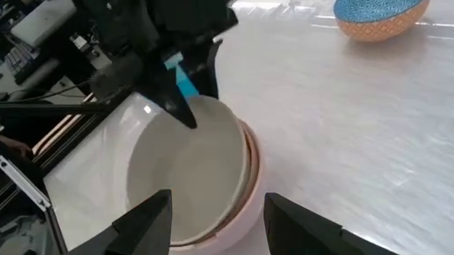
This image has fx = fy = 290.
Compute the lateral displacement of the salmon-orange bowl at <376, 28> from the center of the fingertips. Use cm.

24 to the right

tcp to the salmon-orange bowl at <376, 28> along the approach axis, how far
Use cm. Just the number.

32

